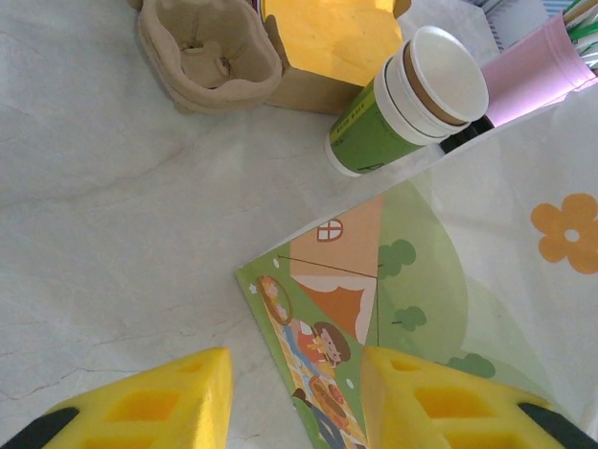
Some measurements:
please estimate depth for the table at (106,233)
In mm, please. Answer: 271
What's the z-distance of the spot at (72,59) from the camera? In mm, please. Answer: 296
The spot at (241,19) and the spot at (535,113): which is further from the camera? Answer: spot at (241,19)
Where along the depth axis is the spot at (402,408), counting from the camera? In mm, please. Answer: 63
